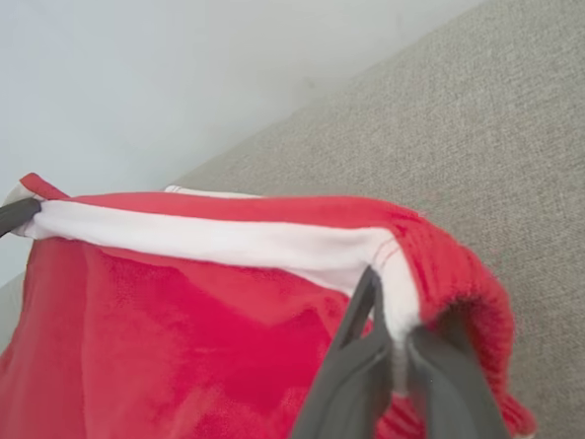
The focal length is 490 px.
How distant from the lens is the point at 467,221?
155 millimetres

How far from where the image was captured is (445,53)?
228 millimetres

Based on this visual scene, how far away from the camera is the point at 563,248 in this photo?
4.90 inches

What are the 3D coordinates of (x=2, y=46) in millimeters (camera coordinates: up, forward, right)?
(152, 492, -250)

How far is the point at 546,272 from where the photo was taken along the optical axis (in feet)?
0.41

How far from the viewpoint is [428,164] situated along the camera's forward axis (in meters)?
0.18

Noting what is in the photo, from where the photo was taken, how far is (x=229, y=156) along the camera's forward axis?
341mm

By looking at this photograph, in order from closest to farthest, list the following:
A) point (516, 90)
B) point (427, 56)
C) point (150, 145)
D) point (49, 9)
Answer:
1. point (516, 90)
2. point (427, 56)
3. point (49, 9)
4. point (150, 145)

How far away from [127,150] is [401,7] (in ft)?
1.11

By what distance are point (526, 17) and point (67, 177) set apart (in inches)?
22.11

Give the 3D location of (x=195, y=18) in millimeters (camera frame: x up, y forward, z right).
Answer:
(166, 430, -77)

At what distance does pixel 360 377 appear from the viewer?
71 millimetres

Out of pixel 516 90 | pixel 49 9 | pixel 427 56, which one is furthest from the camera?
pixel 49 9

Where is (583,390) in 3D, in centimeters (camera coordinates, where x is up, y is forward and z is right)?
(-4.2, 10.3, 6.9)

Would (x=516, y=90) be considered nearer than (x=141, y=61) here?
Yes

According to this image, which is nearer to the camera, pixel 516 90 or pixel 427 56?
pixel 516 90

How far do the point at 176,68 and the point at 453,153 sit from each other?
14.07 inches

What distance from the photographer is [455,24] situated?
0.807ft

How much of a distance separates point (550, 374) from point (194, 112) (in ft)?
1.50

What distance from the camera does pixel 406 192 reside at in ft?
0.60

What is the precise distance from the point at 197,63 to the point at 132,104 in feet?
0.30

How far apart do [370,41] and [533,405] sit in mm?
361
